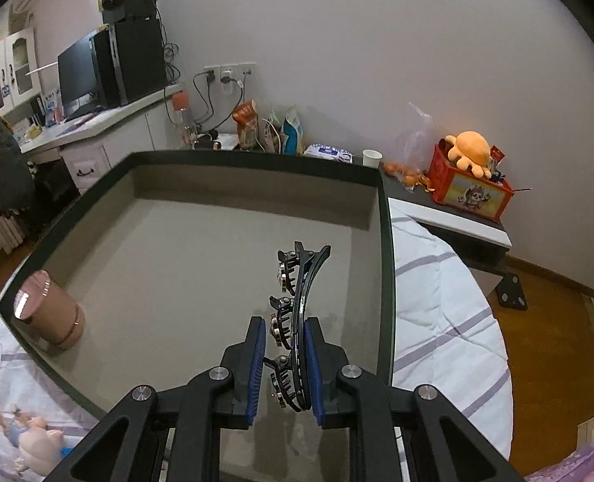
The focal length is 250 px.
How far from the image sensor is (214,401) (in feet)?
0.201

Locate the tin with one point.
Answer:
[50, 309]

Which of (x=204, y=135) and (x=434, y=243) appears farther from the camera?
(x=204, y=135)

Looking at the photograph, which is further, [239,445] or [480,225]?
[480,225]

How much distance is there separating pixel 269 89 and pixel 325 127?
0.287 m

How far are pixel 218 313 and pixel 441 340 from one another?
0.163m

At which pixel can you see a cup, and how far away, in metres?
(371, 158), 0.895 metres

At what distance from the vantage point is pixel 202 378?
0.219ft

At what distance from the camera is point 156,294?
17.1 centimetres

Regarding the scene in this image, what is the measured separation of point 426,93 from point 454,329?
38.56 inches

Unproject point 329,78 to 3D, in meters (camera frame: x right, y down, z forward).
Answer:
(0.136, -0.641, 0.849)

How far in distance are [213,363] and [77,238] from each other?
18.0cm

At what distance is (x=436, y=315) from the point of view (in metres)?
0.169

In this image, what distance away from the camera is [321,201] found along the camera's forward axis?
0.241 meters

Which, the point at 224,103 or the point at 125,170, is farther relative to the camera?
the point at 224,103

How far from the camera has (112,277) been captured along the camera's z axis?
0.179m

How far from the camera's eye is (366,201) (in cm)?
23.2

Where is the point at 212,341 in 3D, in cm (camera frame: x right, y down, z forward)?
(-5.4, 6.5, 14.9)

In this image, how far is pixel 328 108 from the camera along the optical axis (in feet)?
3.069

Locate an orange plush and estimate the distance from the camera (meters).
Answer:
(468,149), 0.720 meters
